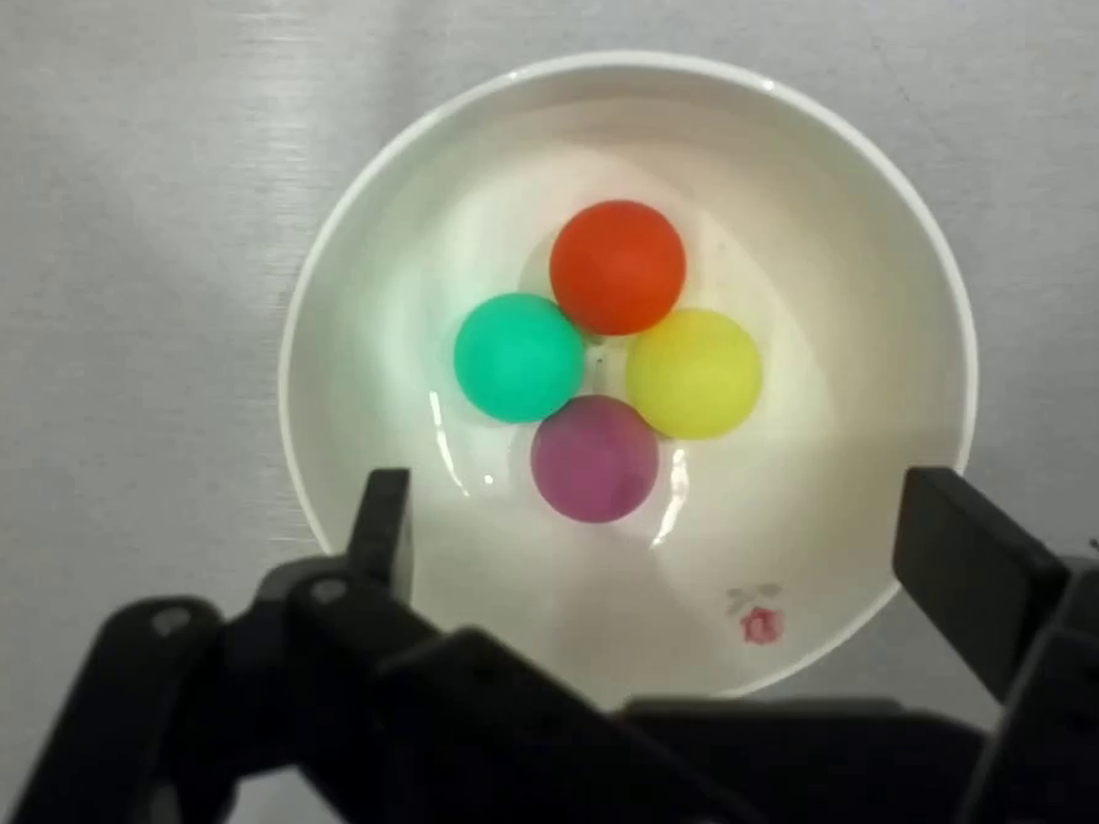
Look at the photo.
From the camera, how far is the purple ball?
about 26.9cm
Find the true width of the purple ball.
about 3.9cm
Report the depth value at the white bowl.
about 25.0cm
